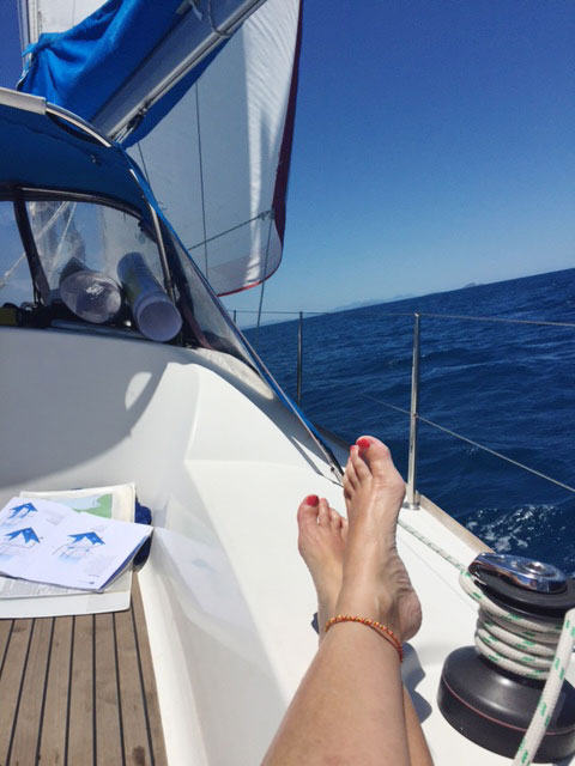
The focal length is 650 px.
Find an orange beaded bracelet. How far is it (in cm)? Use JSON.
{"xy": [373, 626], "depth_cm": 69.7}
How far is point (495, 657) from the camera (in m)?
0.662
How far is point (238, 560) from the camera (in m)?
0.912
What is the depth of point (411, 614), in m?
0.758
